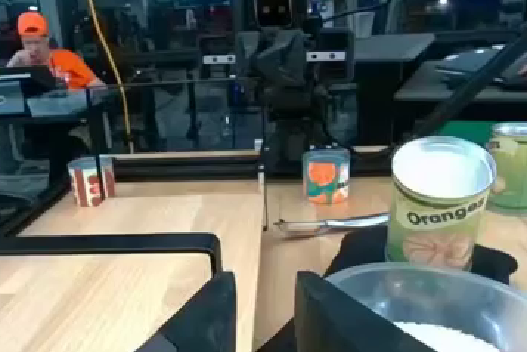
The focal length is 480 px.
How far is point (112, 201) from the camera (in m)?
0.668
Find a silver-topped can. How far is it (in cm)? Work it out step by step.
Location: (442, 166)
Edges: (434, 266), (447, 136)
Size in pixels = sqrt((447 - 434)**2 + (266 - 136)**2) = 131 px
Physical size ~ 9.7 cm
Depth = focal length * physical size / size in pixels = 480 * 9.7 / 131 = 35.5 cm
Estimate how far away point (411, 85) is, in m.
1.052
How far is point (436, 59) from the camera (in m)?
1.269
